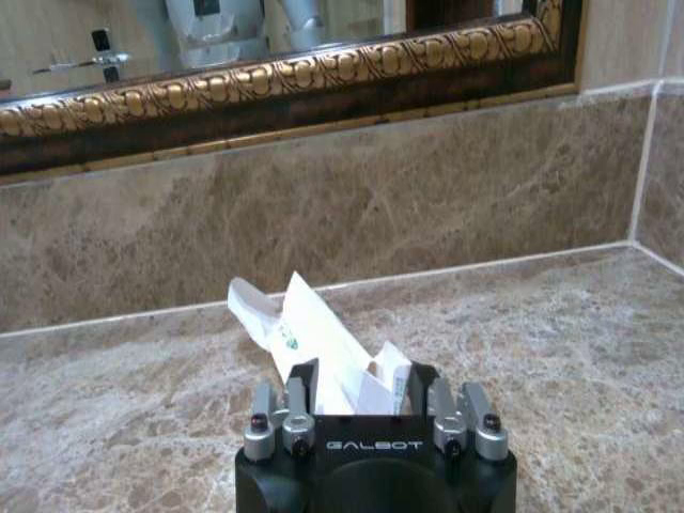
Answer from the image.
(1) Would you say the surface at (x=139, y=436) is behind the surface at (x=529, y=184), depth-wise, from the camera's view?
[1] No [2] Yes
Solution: 1
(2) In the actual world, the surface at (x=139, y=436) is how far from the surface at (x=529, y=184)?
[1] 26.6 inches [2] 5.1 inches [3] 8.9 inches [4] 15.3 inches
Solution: 4
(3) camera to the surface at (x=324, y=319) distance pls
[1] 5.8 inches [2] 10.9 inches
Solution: 2
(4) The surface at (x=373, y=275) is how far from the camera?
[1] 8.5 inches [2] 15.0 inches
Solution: 2
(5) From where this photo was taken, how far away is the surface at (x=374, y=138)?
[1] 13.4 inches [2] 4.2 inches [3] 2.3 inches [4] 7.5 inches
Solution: 1
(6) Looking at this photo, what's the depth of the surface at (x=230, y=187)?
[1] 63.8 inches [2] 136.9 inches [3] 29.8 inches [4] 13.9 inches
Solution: 4
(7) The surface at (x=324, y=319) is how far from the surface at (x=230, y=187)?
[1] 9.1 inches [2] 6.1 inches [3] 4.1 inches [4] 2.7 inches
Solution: 2
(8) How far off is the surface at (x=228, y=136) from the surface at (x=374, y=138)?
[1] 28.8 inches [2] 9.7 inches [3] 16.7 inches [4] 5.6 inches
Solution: 4
